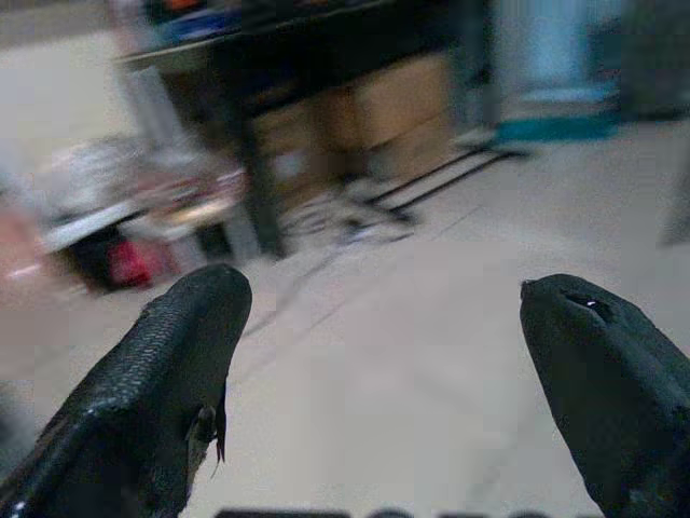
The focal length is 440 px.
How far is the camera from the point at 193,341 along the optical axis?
0.068 m

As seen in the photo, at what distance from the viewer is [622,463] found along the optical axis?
6.7cm

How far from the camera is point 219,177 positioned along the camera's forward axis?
4.073 ft

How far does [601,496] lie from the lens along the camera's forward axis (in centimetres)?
7.4

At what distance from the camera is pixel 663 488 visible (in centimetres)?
6.1

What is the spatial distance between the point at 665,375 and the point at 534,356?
0.032m

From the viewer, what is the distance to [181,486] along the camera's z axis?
0.068m

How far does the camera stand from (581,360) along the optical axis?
7.6cm

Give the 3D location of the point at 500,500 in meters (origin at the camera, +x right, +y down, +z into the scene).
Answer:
(0.239, 0.393, 0.714)

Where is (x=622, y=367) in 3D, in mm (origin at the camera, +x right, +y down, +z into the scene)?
(41, 17, 67)

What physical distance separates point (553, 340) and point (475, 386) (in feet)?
2.850

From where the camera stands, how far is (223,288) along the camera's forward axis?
86 millimetres

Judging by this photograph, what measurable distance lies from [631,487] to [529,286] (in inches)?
1.79

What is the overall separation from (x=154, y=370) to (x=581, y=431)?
7.1cm

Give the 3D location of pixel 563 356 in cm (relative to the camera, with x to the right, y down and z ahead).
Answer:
(3.9, 1.8, 8.2)

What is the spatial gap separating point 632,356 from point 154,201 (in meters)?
1.271

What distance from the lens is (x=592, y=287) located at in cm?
8.4
